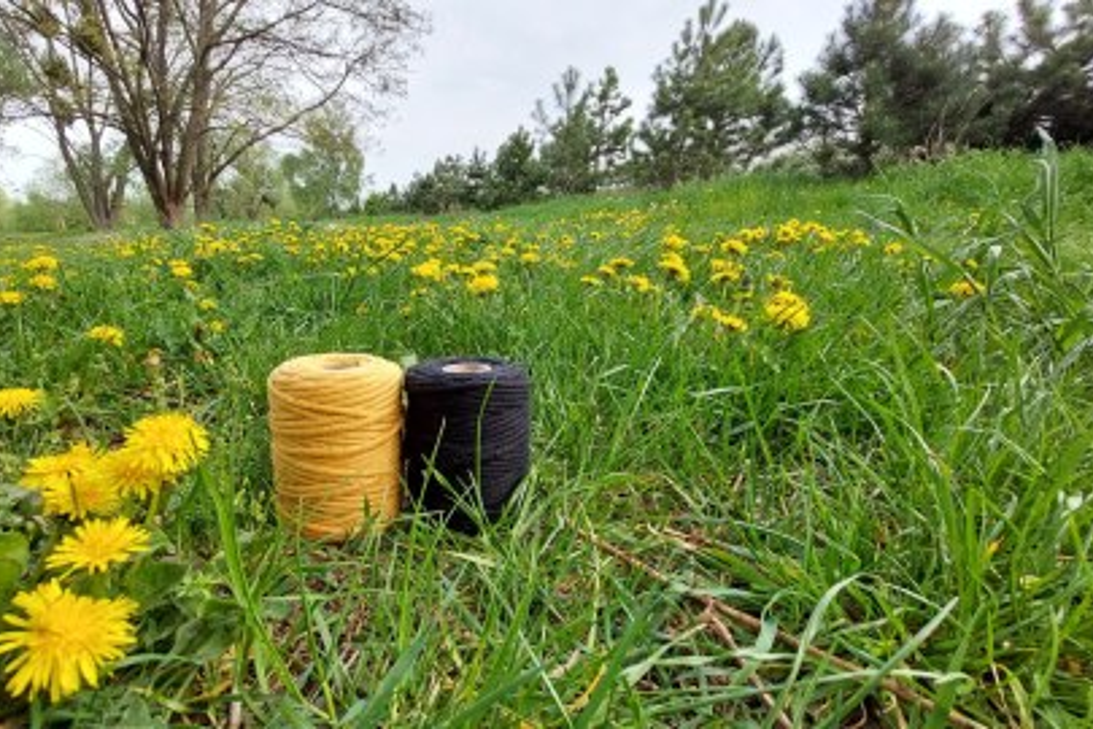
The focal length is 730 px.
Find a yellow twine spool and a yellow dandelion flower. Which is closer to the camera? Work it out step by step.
Yellow twine spool: pixel (335, 441), depth: about 43.5 cm
Yellow dandelion flower: pixel (63, 641), depth: about 24.2 cm
Compare the depths: 24.2 < 43.5
Closer to the camera: yellow dandelion flower
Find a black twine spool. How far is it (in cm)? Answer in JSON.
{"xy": [465, 436], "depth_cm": 45.4}
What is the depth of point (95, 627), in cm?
24.7
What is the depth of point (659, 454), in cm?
52.2
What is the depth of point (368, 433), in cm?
44.5
